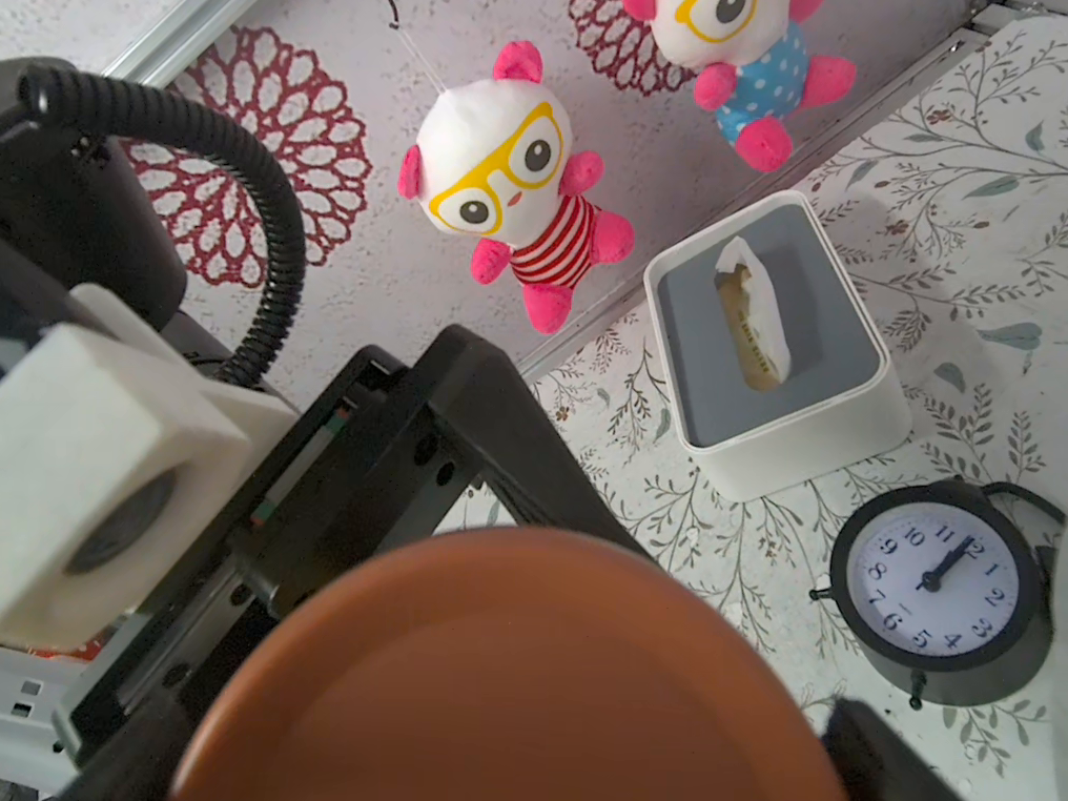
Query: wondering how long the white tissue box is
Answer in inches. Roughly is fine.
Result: 7 in or so.
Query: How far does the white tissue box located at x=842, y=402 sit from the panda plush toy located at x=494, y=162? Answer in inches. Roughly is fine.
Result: Approximately 10 in.
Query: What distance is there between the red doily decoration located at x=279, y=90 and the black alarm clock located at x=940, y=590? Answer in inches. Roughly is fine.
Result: They're about 21 in apart.
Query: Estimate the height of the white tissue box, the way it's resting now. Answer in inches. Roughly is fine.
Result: I'd say 2 in.
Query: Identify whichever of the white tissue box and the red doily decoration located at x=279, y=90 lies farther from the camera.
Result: The more distant is the red doily decoration.
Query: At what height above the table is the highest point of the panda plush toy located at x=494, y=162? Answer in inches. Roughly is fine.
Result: Its top is 9 in up.
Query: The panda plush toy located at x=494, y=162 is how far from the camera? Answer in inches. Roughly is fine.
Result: About 19 in from the camera.
